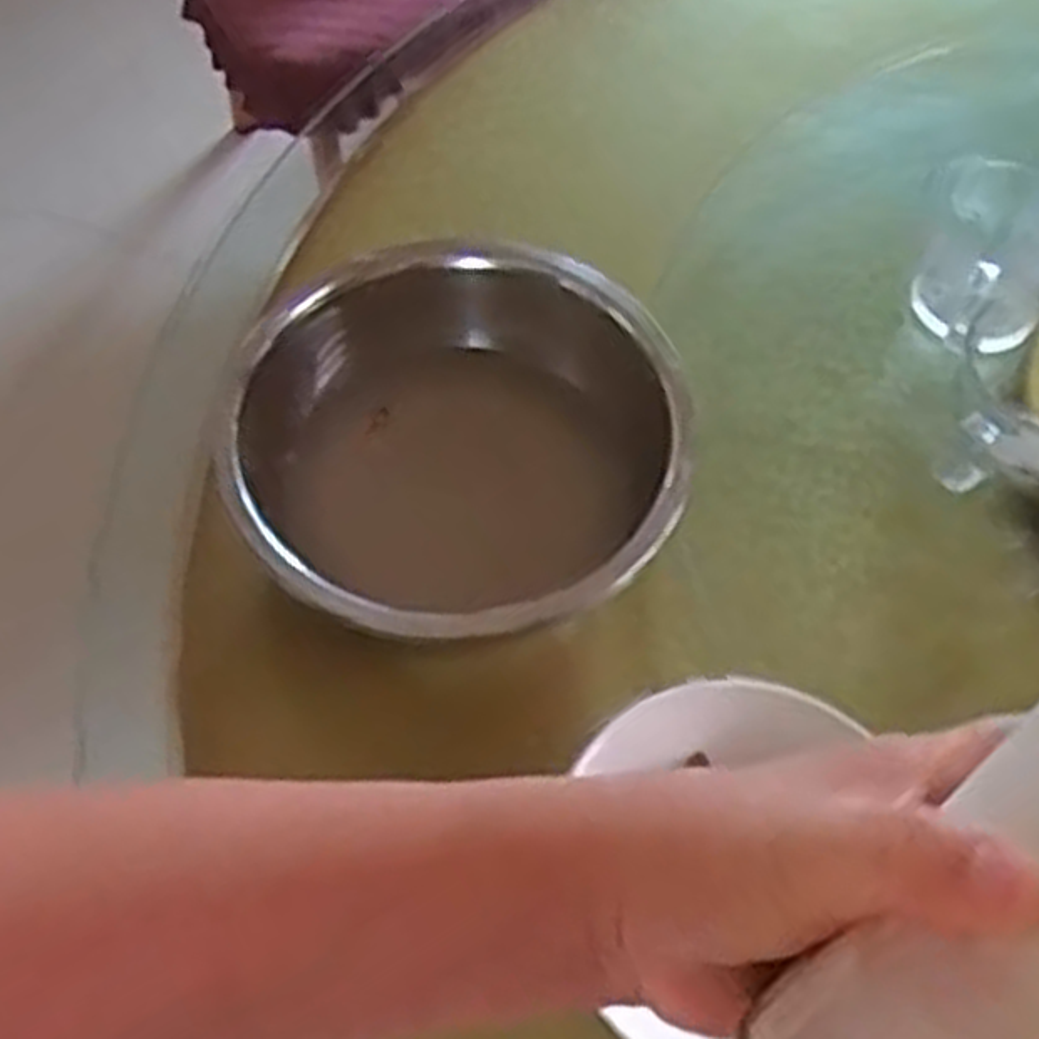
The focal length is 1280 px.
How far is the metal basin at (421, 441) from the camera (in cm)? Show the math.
Edges: (212, 447), (689, 447)
Real span ~ 27.6 cm
Apparent span = 689 - 212 = 477 px
Distance from the camera = focal length * real span / apparent span = 1280 * 27.6 / 477 = 74.1 cm
